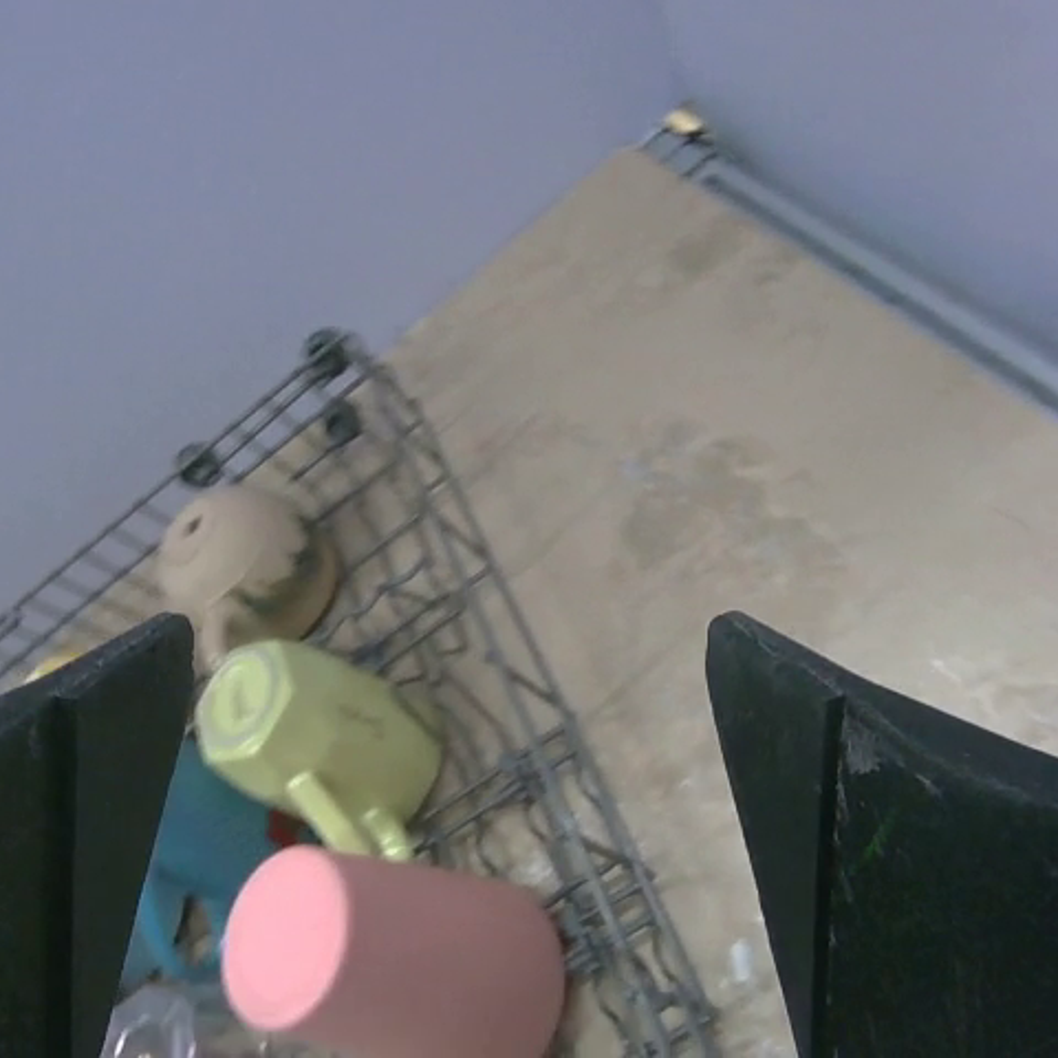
To drag a selection box from the center of the yellow-green mug to the center of the pink cup in top-origin pixel coordinates, would the y displacement be positive or negative?
Answer: positive
Someone directly in front of the camera, looking back at it, wants to face the yellow-green mug. Should they turn left or right?
Answer: right
Say someone nudges the pink cup straight toward the middle of the picture. Would it slide left or right?
Answer: right
Someone directly in front of the camera, looking back at it, wants to face the pink cup. Should they turn right or left?
Answer: right
Pulling the yellow-green mug to centre it in the picture: is the trailing edge its left or right side?
Answer: left
